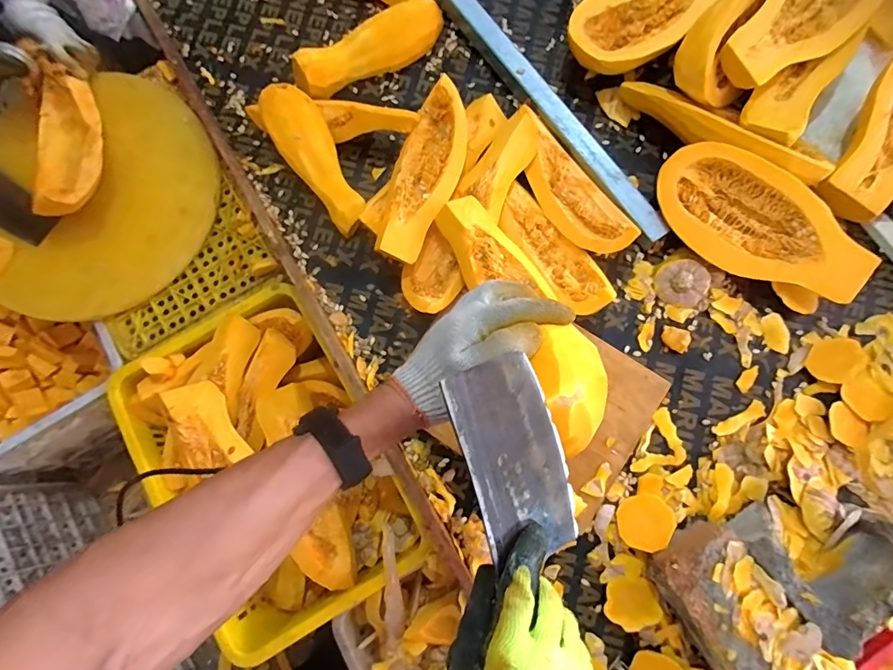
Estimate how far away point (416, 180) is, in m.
0.69
